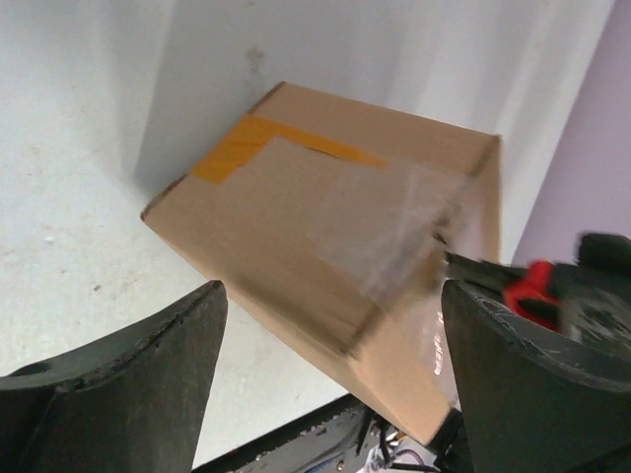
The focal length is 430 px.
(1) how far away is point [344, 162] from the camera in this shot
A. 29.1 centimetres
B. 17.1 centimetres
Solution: B
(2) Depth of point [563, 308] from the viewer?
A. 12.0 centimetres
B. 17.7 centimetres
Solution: A
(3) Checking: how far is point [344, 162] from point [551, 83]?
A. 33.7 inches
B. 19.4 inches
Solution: B
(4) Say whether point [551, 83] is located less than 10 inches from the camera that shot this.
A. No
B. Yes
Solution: A
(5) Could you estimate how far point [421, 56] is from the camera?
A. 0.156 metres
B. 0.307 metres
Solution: B
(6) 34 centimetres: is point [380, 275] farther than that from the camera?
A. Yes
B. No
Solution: B
